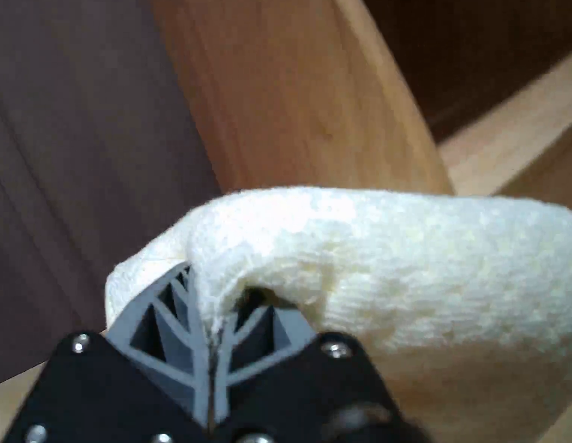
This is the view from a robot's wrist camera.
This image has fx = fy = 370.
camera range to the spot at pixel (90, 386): 6.5cm.
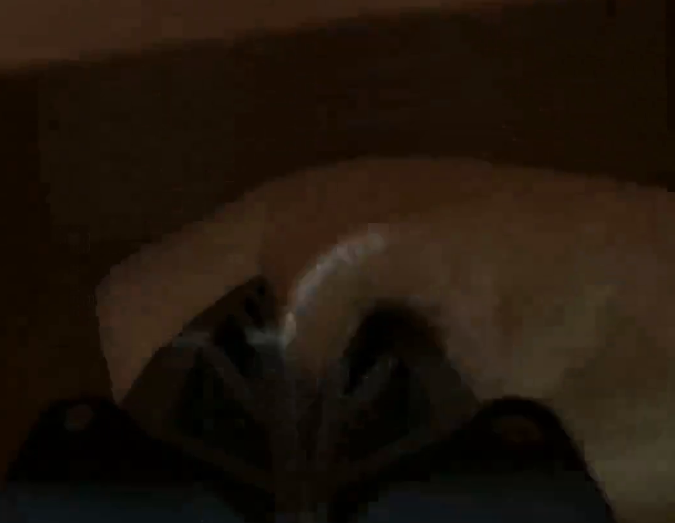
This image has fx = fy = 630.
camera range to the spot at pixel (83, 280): 32.6cm.
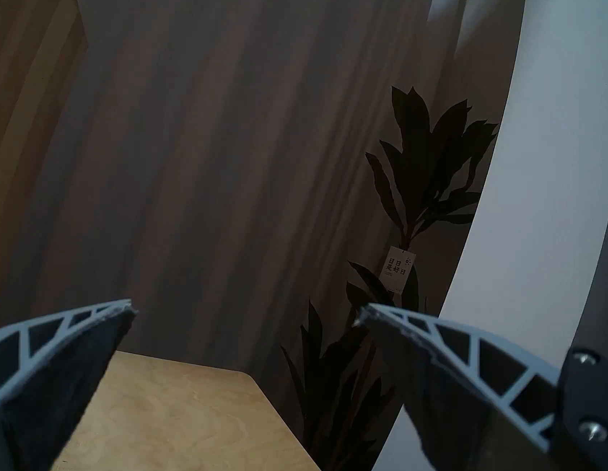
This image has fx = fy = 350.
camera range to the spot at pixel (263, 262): 120.8cm.
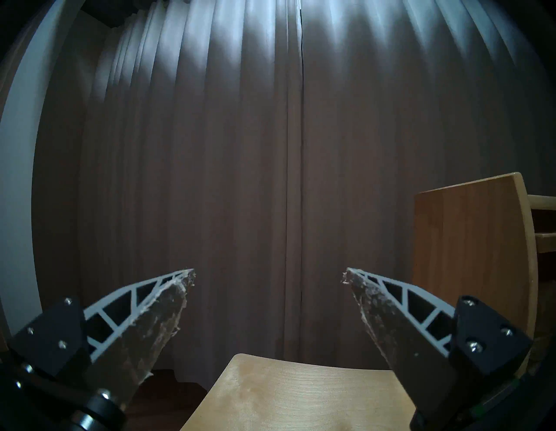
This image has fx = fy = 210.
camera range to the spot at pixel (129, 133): 143.9cm.
